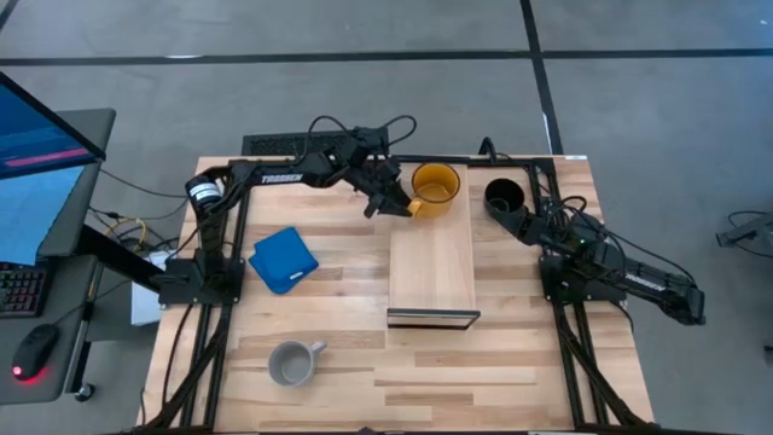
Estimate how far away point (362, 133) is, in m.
0.851
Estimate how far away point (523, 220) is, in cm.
85.2
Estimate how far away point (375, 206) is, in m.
0.837
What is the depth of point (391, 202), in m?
0.885
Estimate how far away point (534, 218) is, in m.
0.796
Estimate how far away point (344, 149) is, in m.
0.852
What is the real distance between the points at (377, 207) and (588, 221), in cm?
43.9
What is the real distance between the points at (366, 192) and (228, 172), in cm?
30.6
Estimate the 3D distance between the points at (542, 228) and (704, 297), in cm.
39.8
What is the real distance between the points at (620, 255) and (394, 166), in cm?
53.7
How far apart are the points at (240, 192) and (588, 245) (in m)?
0.728
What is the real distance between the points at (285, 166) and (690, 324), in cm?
95.8
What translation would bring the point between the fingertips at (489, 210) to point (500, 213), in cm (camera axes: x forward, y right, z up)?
-1.7, 2.0, -0.6
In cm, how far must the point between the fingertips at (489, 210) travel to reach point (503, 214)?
3.3
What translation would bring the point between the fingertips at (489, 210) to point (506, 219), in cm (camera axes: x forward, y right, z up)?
-2.1, 3.3, -2.0
